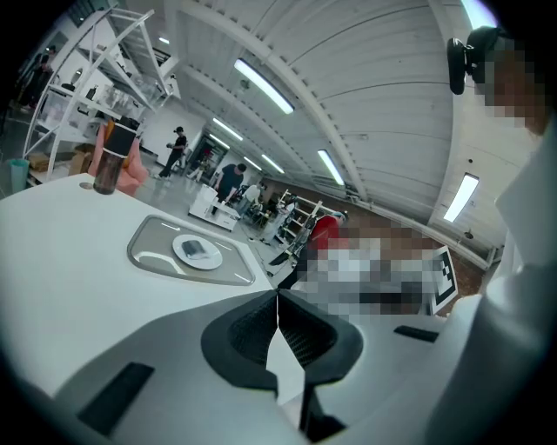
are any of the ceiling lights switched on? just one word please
yes

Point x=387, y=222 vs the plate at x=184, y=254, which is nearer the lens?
The plate at x=184, y=254 is nearer.

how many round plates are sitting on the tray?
there's one round plate on the tray.

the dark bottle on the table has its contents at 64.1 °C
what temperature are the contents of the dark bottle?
the bottle's contents are at 64.1 °C.

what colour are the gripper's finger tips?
black

